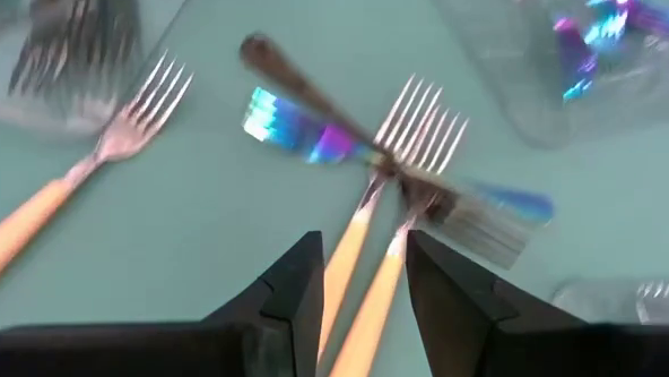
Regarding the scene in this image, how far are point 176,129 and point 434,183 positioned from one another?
0.528ft

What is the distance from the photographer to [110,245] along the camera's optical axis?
19.8 cm

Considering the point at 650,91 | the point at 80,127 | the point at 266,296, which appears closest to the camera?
the point at 266,296

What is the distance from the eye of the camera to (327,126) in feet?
0.755

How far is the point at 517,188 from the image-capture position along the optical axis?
0.802ft

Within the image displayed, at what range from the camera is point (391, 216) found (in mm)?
227

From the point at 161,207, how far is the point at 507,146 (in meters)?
0.223

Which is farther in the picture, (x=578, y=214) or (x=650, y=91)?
(x=650, y=91)

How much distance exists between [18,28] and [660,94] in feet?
1.410

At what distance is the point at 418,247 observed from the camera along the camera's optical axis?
0.302 feet

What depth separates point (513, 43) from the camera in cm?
26.5

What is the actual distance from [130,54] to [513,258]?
0.268 meters

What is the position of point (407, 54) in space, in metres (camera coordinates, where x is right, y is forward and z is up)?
(0.049, 0.251, 0.090)

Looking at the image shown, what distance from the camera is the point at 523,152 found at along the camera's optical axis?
25.1cm

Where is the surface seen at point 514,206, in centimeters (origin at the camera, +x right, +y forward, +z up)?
(11.7, 24.1, -1.2)

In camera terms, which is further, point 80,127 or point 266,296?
point 80,127

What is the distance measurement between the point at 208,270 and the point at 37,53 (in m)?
0.160

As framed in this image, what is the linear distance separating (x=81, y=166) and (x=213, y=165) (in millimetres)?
71

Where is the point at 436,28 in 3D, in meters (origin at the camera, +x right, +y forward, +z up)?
(0.071, 0.258, 0.111)

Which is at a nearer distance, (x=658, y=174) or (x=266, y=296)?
(x=266, y=296)

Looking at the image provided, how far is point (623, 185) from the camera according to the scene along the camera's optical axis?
0.258m

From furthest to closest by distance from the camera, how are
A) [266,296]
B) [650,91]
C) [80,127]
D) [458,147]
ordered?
[650,91]
[458,147]
[80,127]
[266,296]

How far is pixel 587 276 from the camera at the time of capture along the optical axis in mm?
240
